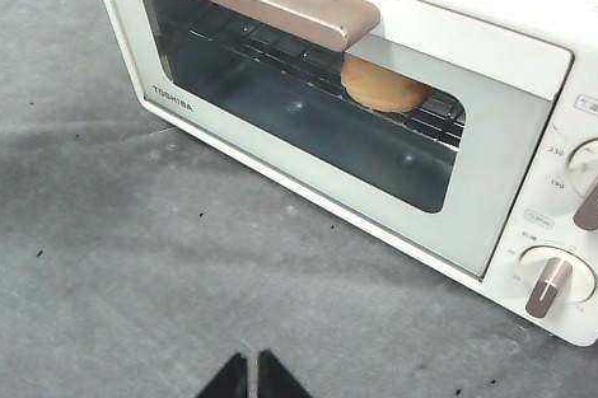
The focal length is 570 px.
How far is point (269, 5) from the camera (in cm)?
26.1
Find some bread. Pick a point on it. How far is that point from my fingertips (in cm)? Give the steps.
Where the fingertips would meet: pixel (253, 371), depth ≈ 12.3 cm
Bread: pixel (373, 85), depth ≈ 33.8 cm
Ahead = object depth - fingertip depth = 33.8 - 12.3 = 21.5 cm
Right of the fingertips ≈ 7.2 cm
Down from the fingertips ≈ -11.7 cm
Distance = √(ahead² + right² + down²) = √(21.5² + 7.2² + (-11.7)²) = 25.5 cm
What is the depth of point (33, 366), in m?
0.379
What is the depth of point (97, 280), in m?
0.414
